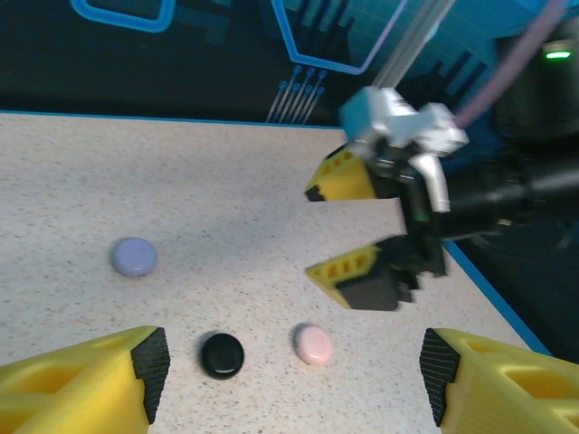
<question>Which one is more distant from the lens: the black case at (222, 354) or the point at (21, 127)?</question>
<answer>The point at (21, 127)</answer>
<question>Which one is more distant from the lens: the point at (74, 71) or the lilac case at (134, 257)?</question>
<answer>The point at (74, 71)</answer>
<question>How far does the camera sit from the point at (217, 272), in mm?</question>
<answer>466 mm</answer>
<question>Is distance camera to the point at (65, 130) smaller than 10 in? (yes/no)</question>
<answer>No</answer>
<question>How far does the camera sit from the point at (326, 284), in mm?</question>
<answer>243 mm</answer>
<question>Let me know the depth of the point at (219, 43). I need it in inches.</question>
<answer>23.7 in</answer>
